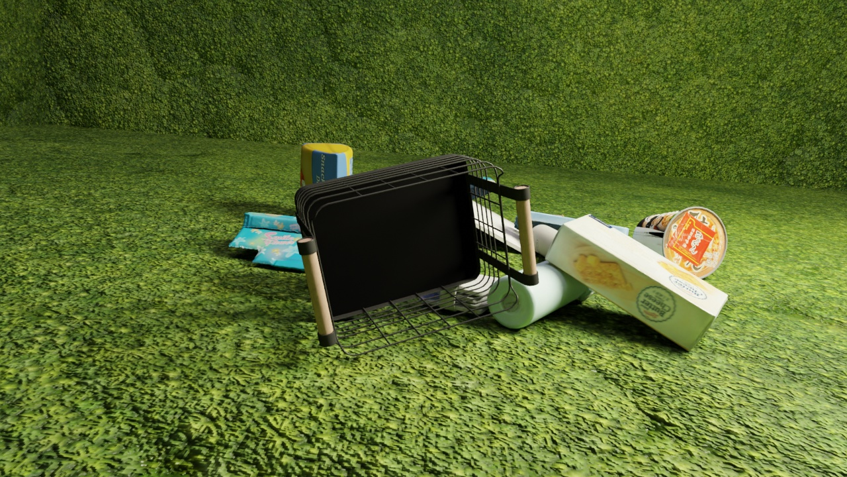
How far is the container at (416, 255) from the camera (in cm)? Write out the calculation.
Opposite edges: (305, 275), (530, 222)
Physical size across the view ≈ 24.9 cm
Apparent size = √((530 − 305)² + (275 − 222)²) = 231 px
Focal length ≈ 610 px
Depth = focal length × physical size / apparent size = 610 × 24.9 / 231 = 65.8 cm
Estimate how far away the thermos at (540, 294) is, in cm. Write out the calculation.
Opposite edges: (492, 316), (575, 279)
Physical size across the view ≈ 11.9 cm
Apparent size = √((575 − 492)² + (316 − 279)²) = 91 px
Depth = focal length × physical size / apparent size = 610 × 11.9 / 91 = 79.8 cm
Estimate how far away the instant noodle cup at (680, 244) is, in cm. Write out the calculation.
Opposite edges: (643, 218), (720, 264)
Physical size across the view ≈ 15.9 cm
Apparent size = √((720 − 643)² + (264 − 218)²) = 90 px
Depth = focal length × physical size / apparent size = 610 × 15.9 / 90 = 107.8 cm
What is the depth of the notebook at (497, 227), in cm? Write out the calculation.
Opposite edges: (473, 201), (520, 252)
Physical size across the view ≈ 13.9 cm
Apparent size = √((520 − 473)² + (252 − 201)²) = 69 px
Depth = focal length × physical size / apparent size = 610 × 13.9 / 69 = 122.9 cm
